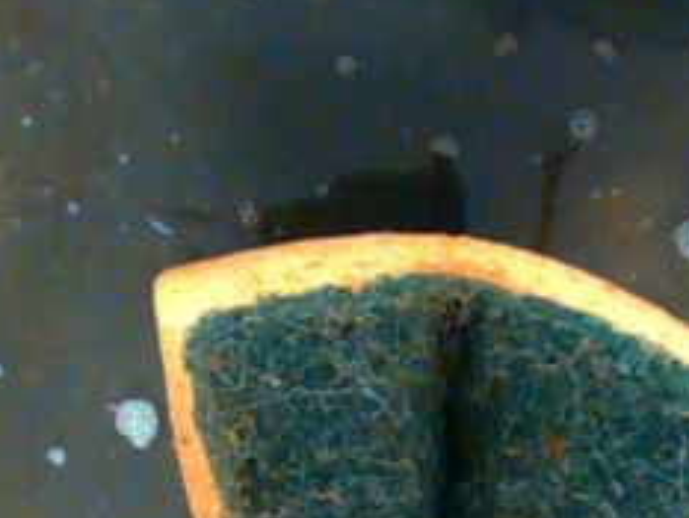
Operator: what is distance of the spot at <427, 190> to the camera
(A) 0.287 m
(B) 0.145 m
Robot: B
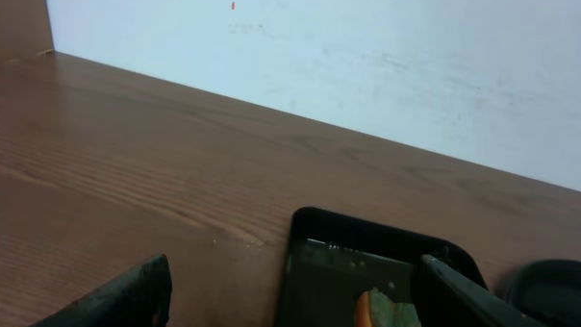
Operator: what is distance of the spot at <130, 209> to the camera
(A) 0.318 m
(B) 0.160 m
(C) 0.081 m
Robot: A
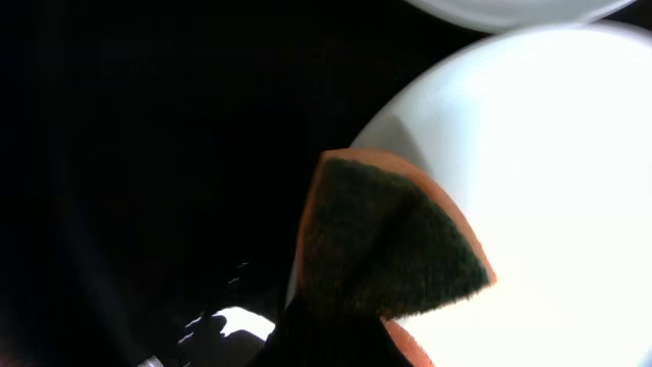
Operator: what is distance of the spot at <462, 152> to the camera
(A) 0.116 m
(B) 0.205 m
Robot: A
